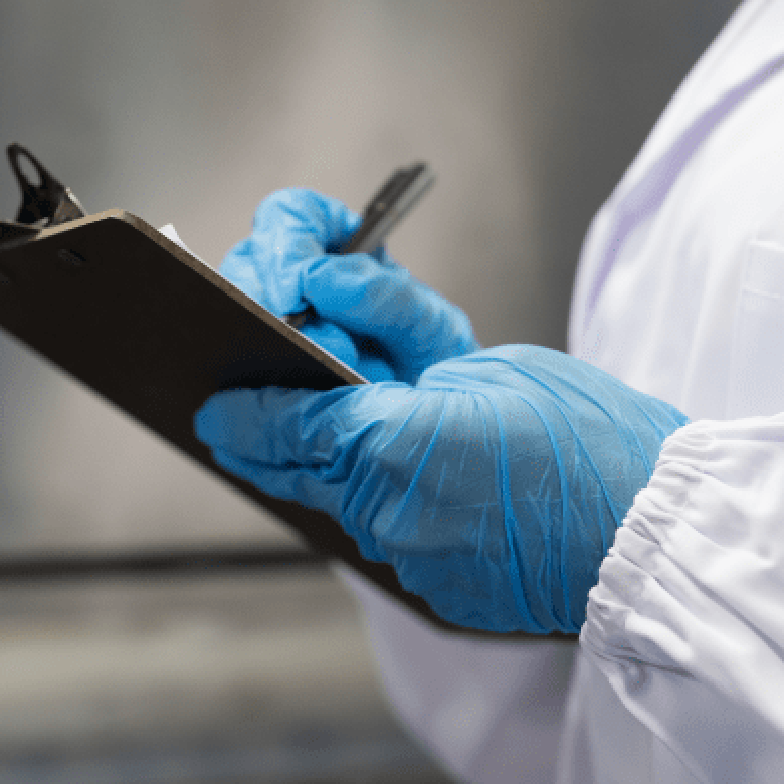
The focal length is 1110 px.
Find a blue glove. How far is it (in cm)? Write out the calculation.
Position in the image: (461, 475)
Edge pixels: (200, 439), (634, 495)
Size in pixels = sqrt((634 - 200)^2 + (495 - 439)^2) = 438 px
Real size ≈ 16.3 cm
Distance from the camera = focal length * real size / size in pixels = 1110 * 16.3 / 438 = 41.3 cm
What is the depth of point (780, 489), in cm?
35.0
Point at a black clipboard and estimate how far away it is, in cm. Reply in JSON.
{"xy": [145, 334], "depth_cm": 42.8}
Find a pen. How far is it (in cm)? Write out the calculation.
Position in the image: (380, 218)
Edge pixels: (290, 324), (425, 163)
Size in pixels = sqrt((425 - 290)^2 + (324 - 163)^2) = 210 px
Real size ≈ 10.2 cm
Distance from the camera = focal length * real size / size in pixels = 1110 * 10.2 / 210 = 53.9 cm
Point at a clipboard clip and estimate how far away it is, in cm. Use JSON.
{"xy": [33, 206], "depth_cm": 43.5}
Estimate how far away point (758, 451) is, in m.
0.361
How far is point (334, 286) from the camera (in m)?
0.474
